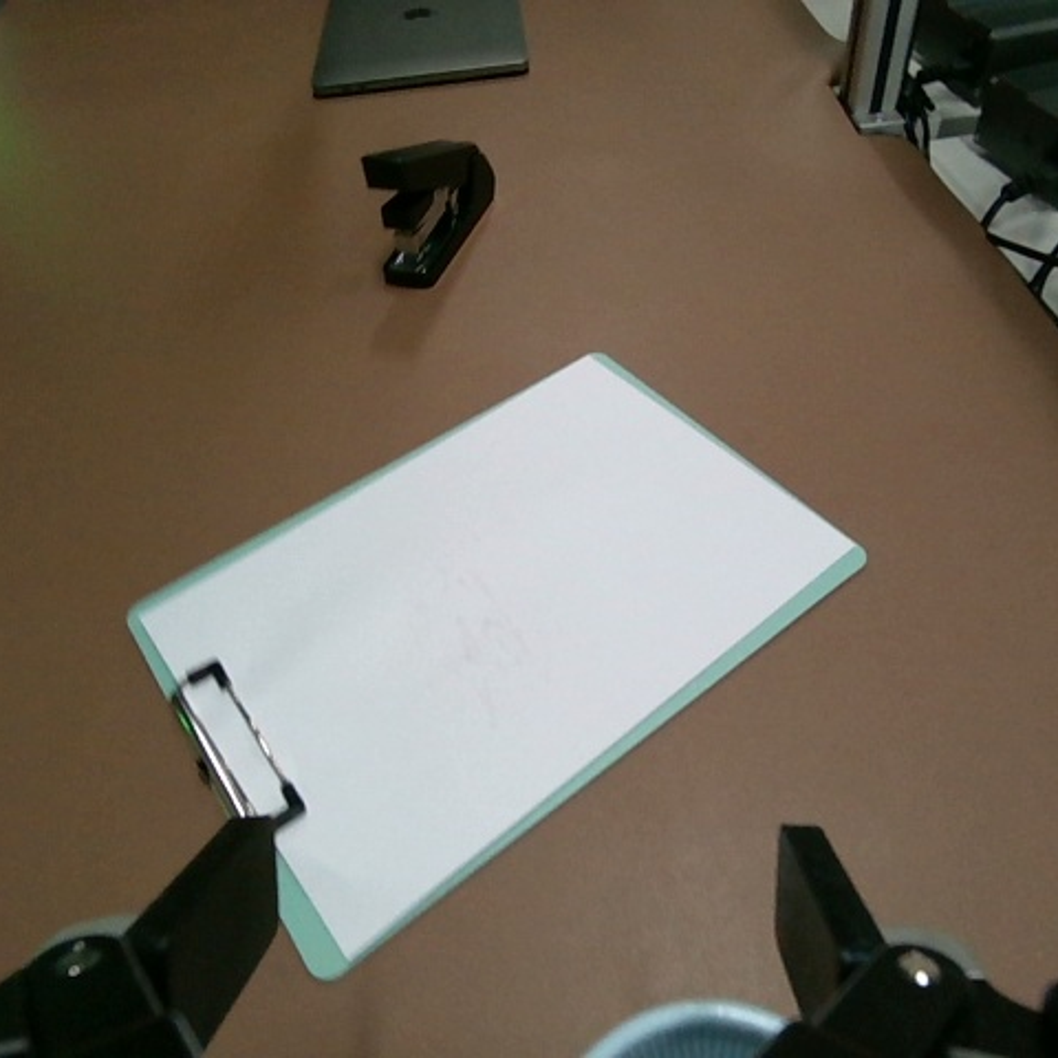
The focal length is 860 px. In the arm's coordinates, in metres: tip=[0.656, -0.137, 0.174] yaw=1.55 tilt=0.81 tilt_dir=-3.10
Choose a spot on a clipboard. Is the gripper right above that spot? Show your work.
Clipboard: pixel (446, 644)
Where the gripper would land: (594, 1024)
Offset right in the image ≈ -0.067 m
Offset up in the image ≈ 0.162 m
Image right, in the arm's axes = (cos(yaw), sin(yaw)) = (cos(1.55), sin(1.55)) = (0.021, 1.000)
Image up, in the arm's axes = (-sin(yaw), cos(yaw)) = (-1.000, 0.021)
Move = offset right × image right + offset up × image up = -0.067 × (0.021, 1.000) + 0.162 × (-1.000, 0.021) = (-0.163, -0.064) m
Target = tip + move = (0.656, -0.137) + (-0.163, -0.064) = (0.493, -0.201) m
Length of the move = √((-0.163)² + (-0.064)²) = 0.175 m
Lined up (within 0.02 m)? 0.175 ≥ 0.02, so no
